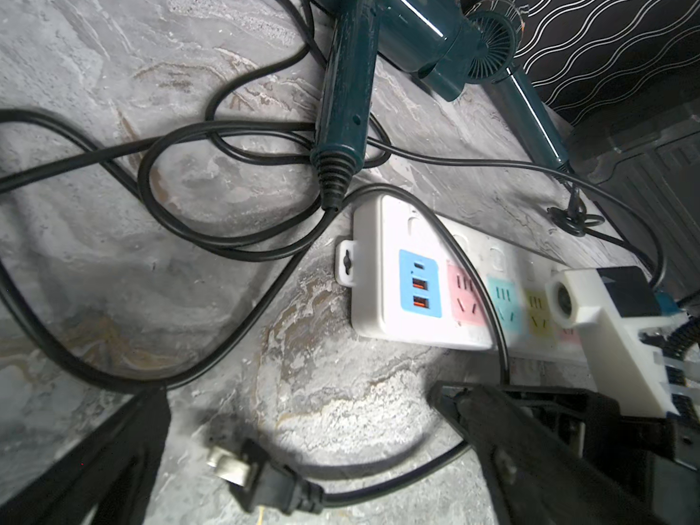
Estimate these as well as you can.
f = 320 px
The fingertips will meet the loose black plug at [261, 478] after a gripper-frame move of 0.022m to the left, 0.044m down and 0.004m forward.
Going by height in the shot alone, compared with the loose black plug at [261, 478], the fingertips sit higher.
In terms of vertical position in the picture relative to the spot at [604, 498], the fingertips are further up.
